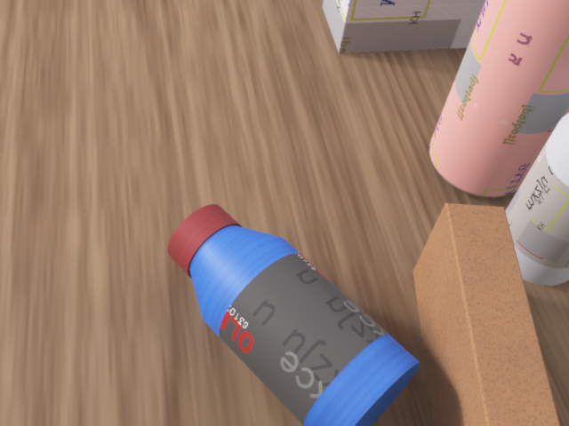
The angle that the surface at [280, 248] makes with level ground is 29 degrees.
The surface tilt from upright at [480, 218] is 90 degrees.
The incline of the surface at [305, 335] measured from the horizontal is 23 degrees.
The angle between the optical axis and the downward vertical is 38 degrees.
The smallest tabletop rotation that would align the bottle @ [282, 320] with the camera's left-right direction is 46 degrees.
